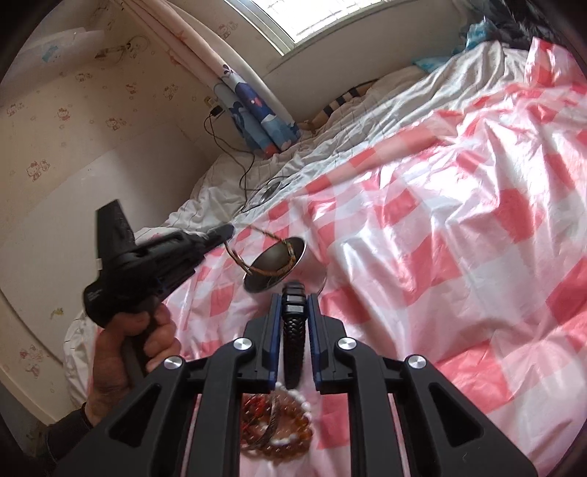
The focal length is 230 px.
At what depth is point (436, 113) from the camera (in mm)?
321

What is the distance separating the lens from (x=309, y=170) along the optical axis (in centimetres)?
64.7

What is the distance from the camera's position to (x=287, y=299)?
0.120m

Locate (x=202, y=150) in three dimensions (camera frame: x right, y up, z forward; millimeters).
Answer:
(-577, 599, 1242)

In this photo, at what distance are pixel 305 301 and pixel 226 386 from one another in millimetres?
69

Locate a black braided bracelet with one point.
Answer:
(292,330)

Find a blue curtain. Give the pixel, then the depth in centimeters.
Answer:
(264, 120), 85.8 centimeters

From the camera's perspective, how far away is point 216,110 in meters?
1.024

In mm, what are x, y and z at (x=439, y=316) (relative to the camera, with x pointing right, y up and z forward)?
(104, -51, 133)

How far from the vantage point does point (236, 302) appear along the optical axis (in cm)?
33.9

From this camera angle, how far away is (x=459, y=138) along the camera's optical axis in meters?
0.268

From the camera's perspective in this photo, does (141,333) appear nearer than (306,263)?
Yes

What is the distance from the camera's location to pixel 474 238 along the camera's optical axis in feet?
0.488

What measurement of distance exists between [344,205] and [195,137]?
4.115 feet

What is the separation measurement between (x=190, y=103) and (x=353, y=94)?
0.935 meters

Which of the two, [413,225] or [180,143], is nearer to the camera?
[413,225]

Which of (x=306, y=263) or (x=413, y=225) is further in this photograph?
(x=306, y=263)

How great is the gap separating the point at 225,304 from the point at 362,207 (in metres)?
0.274

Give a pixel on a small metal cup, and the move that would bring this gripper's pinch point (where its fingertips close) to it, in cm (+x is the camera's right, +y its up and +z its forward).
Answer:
(297, 243), offset (0.2, 4.0, 16.9)

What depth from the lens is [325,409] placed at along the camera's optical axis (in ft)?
0.458
